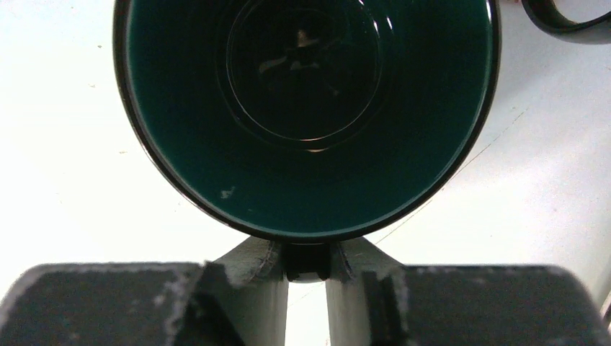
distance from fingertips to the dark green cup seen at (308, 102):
2.1 in.
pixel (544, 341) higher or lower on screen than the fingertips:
Lower.
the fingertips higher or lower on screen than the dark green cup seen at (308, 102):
Lower.
